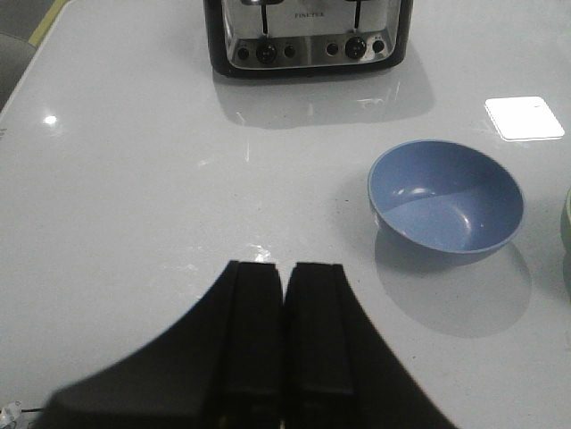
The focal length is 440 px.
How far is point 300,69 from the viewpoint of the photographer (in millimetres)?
579

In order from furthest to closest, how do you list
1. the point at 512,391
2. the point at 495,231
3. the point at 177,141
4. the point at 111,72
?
the point at 111,72, the point at 177,141, the point at 495,231, the point at 512,391

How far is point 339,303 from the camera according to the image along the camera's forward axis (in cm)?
9.8

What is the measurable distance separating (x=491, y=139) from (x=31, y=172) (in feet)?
1.740

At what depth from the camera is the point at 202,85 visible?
0.605m

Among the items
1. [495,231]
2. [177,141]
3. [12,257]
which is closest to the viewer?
[495,231]

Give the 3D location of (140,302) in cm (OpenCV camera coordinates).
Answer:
(-12.9, 9.5, 38.9)

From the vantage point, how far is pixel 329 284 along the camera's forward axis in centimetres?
10.6

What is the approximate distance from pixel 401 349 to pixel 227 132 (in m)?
0.317

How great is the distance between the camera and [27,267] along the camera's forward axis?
417 millimetres

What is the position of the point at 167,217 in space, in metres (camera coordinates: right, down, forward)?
(-0.123, 0.024, 0.451)

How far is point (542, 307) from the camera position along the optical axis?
14.81 inches

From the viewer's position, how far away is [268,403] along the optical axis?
0.072 metres

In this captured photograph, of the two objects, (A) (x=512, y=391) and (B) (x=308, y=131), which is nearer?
(A) (x=512, y=391)

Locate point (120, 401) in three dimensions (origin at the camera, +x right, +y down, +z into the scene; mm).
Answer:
(-23, 29, 62)

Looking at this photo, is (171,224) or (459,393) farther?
(171,224)

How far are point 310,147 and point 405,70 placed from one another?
20.7cm

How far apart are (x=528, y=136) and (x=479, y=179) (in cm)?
14.0

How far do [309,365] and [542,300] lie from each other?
0.377 metres

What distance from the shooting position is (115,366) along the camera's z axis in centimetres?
7.1

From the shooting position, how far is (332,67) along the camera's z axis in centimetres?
57.9

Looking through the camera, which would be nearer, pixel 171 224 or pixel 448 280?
pixel 448 280

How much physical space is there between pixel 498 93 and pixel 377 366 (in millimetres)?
580
